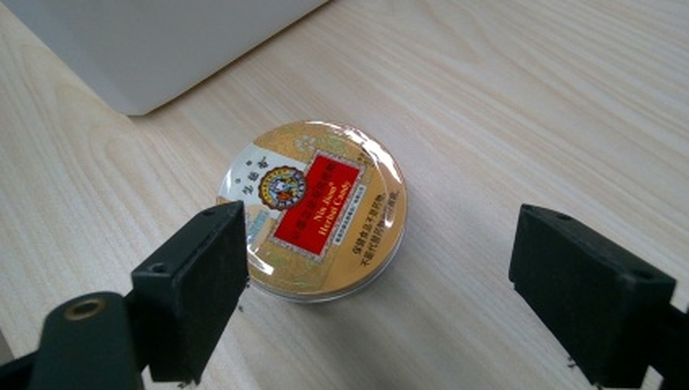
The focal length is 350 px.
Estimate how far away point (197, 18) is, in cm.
15.6
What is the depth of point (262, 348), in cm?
13.0
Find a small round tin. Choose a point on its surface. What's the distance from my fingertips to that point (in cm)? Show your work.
Where the fingertips would meet: pixel (371, 215), depth ≈ 11.2 cm
Small round tin: pixel (314, 179), depth ≈ 13.2 cm
Ahead = object depth - fingertip depth = 13.2 - 11.2 = 2.0 cm
Right of the fingertips ≈ -2.0 cm
Down from the fingertips ≈ -1.2 cm
Distance = √(ahead² + right² + down²) = √(2.0² + (-2.0)² + (-1.2)²) = 3.1 cm
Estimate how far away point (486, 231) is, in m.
0.149
